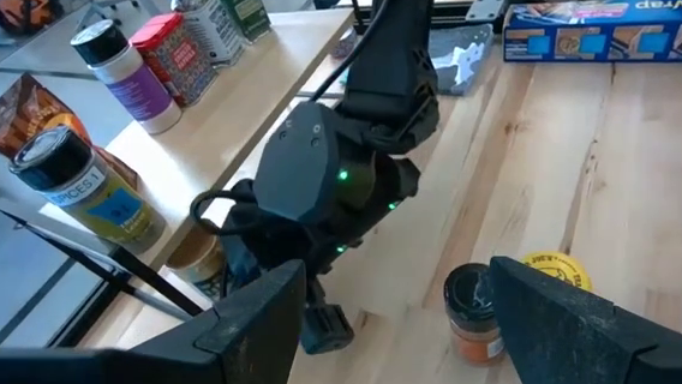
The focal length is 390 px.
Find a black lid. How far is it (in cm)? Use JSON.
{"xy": [51, 159], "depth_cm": 24.6}
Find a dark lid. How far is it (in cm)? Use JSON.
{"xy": [467, 282], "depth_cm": 27.6}
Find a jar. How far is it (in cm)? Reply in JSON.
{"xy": [478, 342], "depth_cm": 28.8}
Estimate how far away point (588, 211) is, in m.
0.396
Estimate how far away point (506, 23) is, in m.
0.541
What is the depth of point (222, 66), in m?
0.480
